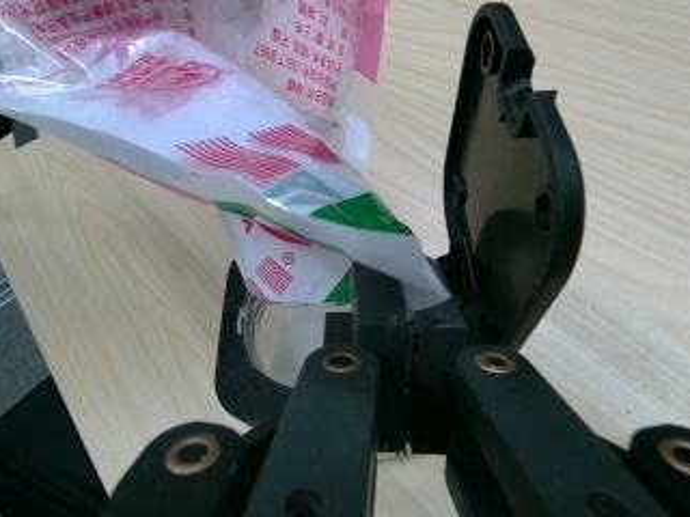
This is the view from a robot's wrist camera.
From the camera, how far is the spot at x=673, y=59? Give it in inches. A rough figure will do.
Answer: ~12 in
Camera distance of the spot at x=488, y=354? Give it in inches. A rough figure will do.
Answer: ~3 in
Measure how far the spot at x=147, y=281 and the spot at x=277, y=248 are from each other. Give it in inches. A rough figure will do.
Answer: ~9 in
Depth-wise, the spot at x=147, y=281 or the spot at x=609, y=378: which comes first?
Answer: The spot at x=609, y=378
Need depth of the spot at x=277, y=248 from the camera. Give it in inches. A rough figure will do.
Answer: ~4 in
